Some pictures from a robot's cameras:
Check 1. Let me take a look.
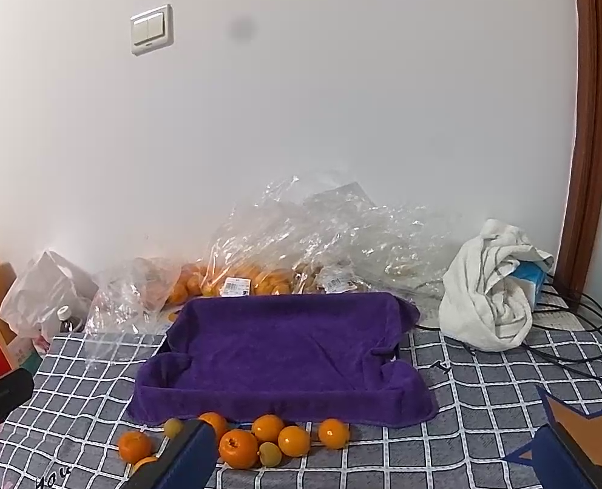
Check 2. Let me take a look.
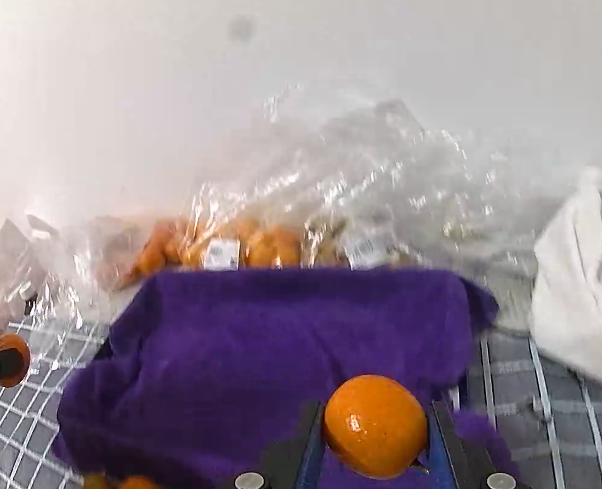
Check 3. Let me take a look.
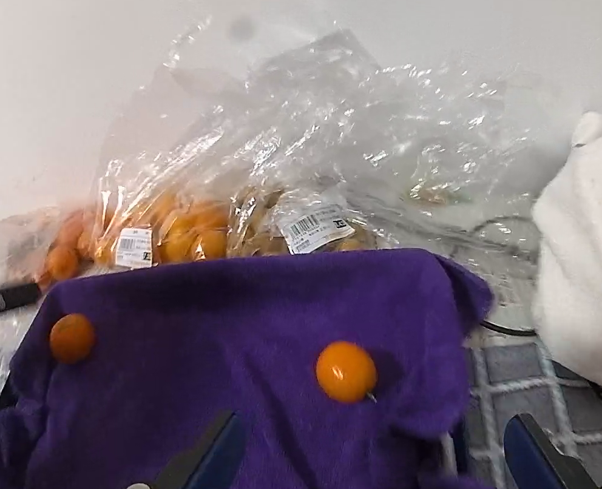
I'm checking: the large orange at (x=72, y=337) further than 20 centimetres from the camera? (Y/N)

Y.

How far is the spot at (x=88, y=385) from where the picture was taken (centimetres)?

24

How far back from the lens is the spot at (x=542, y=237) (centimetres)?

23

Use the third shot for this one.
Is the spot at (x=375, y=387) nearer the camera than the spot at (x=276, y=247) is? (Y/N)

Y.

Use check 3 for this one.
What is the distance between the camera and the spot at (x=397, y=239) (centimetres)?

27

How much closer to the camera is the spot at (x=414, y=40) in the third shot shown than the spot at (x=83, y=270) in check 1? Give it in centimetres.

52

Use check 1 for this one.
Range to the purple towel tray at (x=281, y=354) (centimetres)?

50

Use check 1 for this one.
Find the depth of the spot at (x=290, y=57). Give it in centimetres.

60

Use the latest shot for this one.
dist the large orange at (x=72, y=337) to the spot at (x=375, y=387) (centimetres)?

23

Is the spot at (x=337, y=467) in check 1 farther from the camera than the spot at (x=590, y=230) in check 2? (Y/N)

Y.

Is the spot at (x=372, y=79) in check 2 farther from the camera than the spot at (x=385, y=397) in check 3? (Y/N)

Y.

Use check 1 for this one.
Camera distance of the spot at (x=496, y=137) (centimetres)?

59

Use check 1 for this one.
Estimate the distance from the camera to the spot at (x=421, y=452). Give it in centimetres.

32

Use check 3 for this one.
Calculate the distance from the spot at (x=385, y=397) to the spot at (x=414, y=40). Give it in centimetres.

31

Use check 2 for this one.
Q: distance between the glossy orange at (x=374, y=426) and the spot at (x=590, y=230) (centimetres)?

27

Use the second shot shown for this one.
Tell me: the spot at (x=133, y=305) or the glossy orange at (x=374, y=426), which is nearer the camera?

glossy orange at (x=374, y=426)

